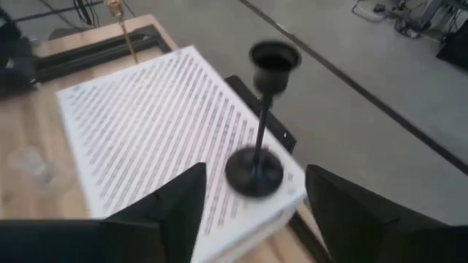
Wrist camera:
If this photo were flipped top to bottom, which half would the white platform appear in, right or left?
Left.
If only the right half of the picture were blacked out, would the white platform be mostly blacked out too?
No.
